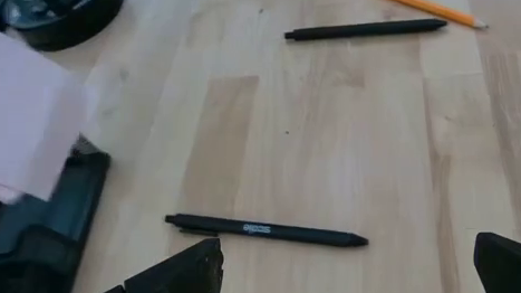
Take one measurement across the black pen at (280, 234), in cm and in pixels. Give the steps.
True size ≈ 14.4 cm
Edges: (166, 221), (367, 244)
Size in the image = √((367 − 166)² + (244 − 221)²) = 202 px
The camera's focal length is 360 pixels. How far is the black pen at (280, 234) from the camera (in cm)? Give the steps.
Depth = focal length × true size ÷ size in the image = 360 × 14.4 ÷ 202 = 25.7 cm
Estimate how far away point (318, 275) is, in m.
0.229
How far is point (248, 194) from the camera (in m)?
0.267
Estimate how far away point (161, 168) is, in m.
0.294
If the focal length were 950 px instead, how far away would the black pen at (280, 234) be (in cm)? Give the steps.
Depth = focal length × true size ÷ size in the image = 950 × 14.4 ÷ 202 = 67.7 cm
